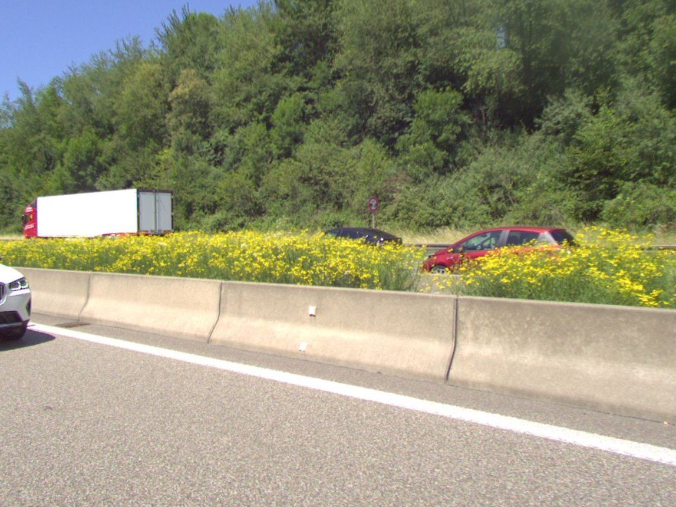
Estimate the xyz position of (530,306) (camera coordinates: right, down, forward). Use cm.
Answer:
(172, 46, 545)

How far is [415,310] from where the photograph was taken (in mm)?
6126

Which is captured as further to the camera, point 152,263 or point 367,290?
point 152,263

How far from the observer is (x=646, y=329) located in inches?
191

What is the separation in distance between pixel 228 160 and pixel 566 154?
2977 centimetres

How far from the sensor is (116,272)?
34.1 feet

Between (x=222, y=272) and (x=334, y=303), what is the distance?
7.24 ft

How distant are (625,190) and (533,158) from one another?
16.4 feet

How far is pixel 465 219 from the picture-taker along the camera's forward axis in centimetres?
3537

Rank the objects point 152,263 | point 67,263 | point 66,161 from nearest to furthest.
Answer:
point 152,263, point 67,263, point 66,161

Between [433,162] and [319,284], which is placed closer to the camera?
[319,284]

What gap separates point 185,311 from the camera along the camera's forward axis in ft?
27.5

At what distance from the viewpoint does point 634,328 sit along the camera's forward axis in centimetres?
496

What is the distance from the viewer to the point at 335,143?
46866 mm

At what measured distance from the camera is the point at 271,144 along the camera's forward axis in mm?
54952

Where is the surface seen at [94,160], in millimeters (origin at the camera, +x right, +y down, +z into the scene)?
(-29873, -11107, 69669)

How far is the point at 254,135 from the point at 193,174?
8.23 m

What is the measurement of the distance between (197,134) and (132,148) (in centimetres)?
1044

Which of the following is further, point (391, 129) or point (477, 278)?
point (391, 129)

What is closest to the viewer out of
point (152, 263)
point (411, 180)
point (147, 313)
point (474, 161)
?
point (147, 313)

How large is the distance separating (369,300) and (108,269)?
6.31 m

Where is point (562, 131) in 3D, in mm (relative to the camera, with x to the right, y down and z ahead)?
(14134, -7559, 38061)

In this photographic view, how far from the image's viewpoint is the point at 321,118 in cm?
5891
